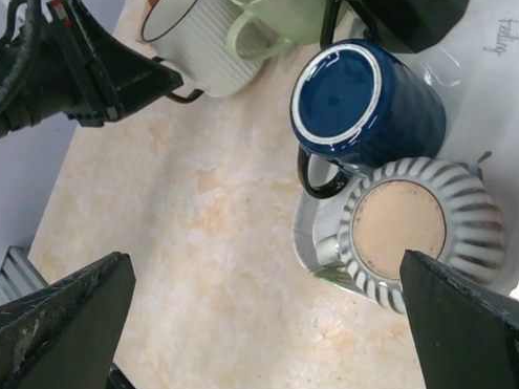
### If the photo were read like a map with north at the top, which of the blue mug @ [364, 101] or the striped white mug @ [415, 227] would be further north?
the blue mug

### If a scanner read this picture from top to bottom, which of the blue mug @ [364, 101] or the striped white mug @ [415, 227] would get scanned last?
the striped white mug

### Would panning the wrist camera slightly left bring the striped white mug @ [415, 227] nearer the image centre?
no

